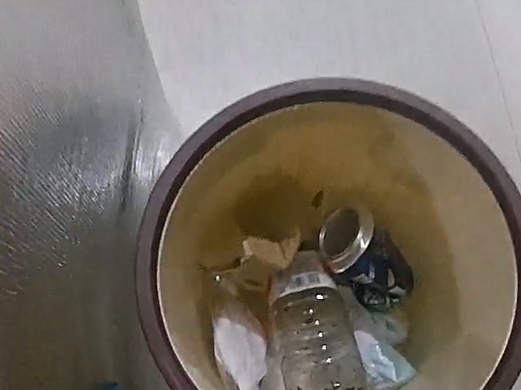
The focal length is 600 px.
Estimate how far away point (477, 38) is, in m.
0.999
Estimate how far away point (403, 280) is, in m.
0.532
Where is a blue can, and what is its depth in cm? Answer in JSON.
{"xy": [360, 254], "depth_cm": 49.3}
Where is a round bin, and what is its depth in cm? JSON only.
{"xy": [297, 151], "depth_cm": 43.6}
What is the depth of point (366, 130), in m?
0.412
